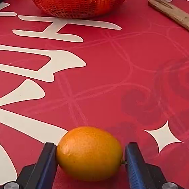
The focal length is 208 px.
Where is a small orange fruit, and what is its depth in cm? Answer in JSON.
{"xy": [89, 153], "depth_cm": 10.4}
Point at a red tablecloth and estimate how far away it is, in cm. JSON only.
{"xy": [156, 83], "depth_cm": 17.6}
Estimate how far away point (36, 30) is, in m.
0.24
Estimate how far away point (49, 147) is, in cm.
11.0
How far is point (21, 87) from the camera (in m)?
0.18
